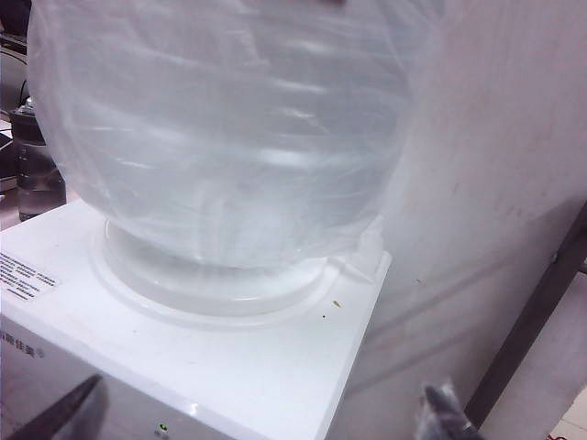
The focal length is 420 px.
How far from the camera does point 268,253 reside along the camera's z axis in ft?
0.880

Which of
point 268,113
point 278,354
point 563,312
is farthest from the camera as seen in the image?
point 563,312

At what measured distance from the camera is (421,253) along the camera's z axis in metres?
0.459

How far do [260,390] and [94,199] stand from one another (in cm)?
15.4

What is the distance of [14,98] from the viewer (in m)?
0.925

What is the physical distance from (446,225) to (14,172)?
70.2 centimetres

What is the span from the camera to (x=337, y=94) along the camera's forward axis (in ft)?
0.685

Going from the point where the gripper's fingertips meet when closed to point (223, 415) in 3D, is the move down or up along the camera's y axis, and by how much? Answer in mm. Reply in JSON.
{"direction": "down", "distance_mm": 75}

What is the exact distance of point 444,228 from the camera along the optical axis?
43.9 centimetres

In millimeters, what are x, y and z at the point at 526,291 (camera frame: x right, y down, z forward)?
(232, 74, 429)

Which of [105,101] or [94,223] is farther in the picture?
[94,223]

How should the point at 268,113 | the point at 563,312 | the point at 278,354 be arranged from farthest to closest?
the point at 563,312 → the point at 278,354 → the point at 268,113

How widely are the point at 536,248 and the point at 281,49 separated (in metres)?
0.342

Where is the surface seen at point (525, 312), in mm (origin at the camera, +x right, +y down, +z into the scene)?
(227, 94, 420)

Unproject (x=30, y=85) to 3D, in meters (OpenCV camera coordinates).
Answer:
(-0.160, -0.079, 0.250)

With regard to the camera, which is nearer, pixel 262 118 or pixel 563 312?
pixel 262 118

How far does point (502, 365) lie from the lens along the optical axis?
17.57 inches

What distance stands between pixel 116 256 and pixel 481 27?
13.89 inches

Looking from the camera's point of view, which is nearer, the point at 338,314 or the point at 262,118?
the point at 262,118

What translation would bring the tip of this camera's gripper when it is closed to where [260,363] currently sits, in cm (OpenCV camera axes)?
(-1.6, 5.8, 17.9)

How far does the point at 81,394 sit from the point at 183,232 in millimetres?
162

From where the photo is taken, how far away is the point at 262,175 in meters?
0.224

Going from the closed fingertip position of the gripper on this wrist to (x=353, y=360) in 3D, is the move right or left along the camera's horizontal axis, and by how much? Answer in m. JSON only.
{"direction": "right", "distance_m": 0.048}

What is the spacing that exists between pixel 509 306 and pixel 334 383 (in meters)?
0.261

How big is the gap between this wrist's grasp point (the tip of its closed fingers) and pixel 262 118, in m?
0.141

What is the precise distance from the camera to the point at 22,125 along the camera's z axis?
60.1 cm

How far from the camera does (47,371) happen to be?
0.895ft
